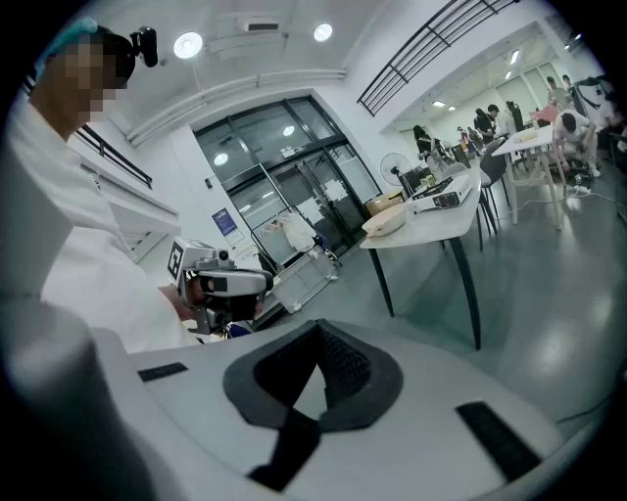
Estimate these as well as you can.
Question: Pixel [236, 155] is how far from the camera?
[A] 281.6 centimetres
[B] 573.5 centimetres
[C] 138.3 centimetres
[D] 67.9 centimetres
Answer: [A] 281.6 centimetres

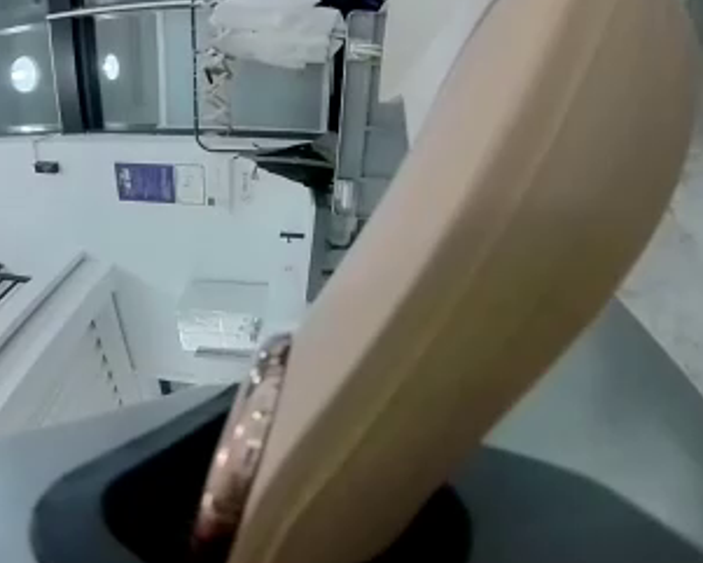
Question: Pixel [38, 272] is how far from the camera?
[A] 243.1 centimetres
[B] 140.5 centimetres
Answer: [A] 243.1 centimetres

